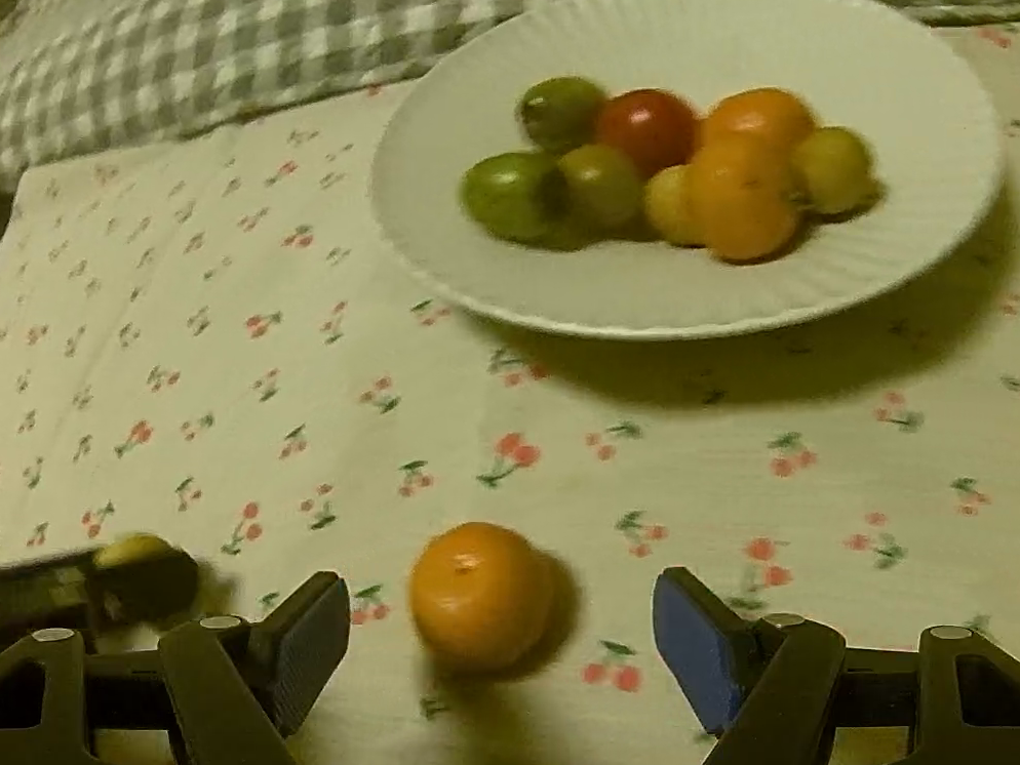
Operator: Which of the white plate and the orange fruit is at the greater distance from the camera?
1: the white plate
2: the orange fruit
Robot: 1
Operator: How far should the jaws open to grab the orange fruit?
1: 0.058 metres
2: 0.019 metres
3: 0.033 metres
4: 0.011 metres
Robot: 3
